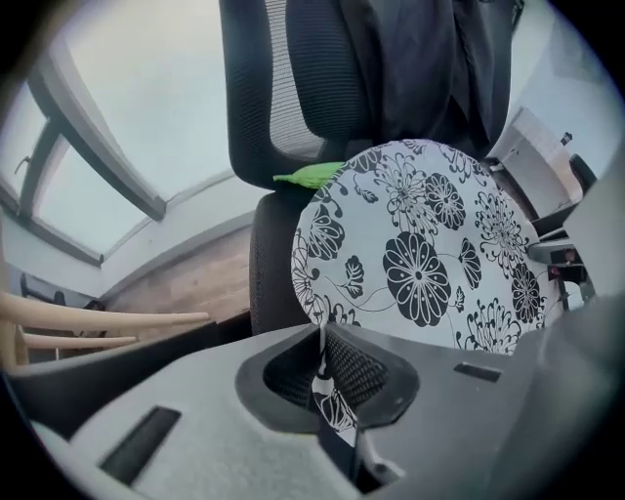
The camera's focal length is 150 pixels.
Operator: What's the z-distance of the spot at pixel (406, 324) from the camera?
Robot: From where the picture was taken, the spot at pixel (406, 324) is about 12.6 centimeters away.
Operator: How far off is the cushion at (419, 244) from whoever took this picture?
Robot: The cushion at (419, 244) has a depth from the camera of 14.8 centimeters.
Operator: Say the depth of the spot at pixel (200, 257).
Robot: The estimated depth of the spot at pixel (200, 257) from the camera is 63.4 centimeters.
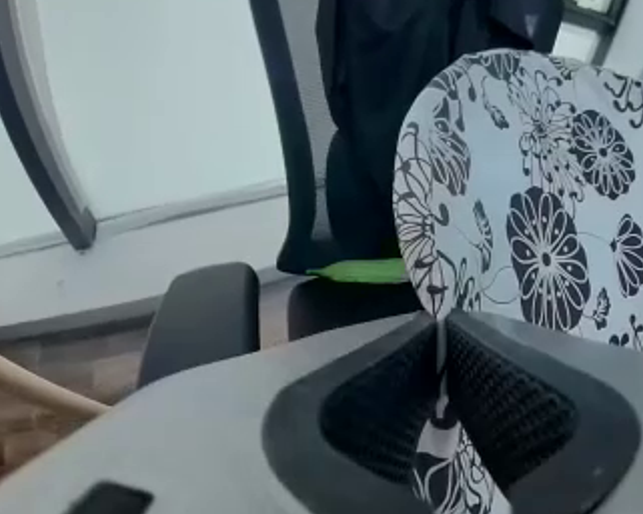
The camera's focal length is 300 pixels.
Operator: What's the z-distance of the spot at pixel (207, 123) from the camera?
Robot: From where the picture was taken, the spot at pixel (207, 123) is about 84.0 centimeters away.
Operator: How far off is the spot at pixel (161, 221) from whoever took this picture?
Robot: The spot at pixel (161, 221) has a depth from the camera of 84.1 centimeters.
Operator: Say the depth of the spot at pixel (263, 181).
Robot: The estimated depth of the spot at pixel (263, 181) from the camera is 103.5 centimeters.
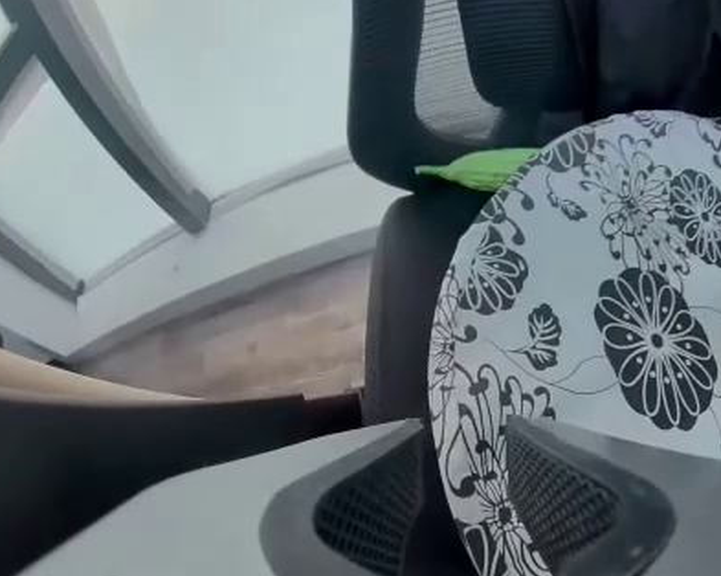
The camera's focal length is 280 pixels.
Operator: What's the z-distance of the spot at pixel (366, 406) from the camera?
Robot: From where the picture was taken, the spot at pixel (366, 406) is about 15.8 centimeters away.
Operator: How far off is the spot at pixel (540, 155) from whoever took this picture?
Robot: The spot at pixel (540, 155) has a depth from the camera of 14.8 centimeters.
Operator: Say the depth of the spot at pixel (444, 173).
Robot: The estimated depth of the spot at pixel (444, 173) from the camera is 21.2 centimeters.
